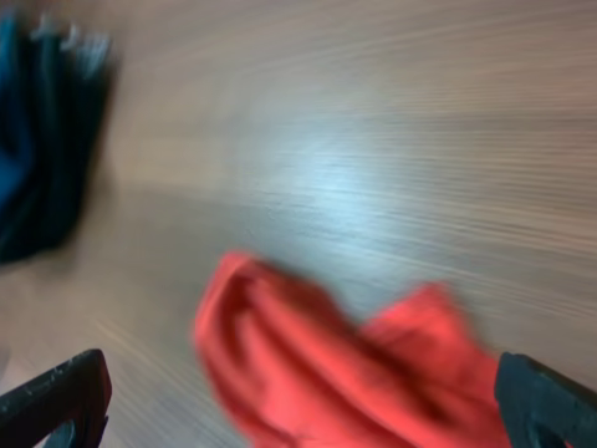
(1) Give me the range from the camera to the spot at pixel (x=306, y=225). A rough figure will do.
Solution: The depth is 251 mm.
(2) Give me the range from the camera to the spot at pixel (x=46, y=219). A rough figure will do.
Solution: The depth is 434 mm.
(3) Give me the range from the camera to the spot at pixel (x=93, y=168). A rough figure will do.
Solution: The depth is 454 mm.
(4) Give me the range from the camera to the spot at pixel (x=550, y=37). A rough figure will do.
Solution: The depth is 181 mm.
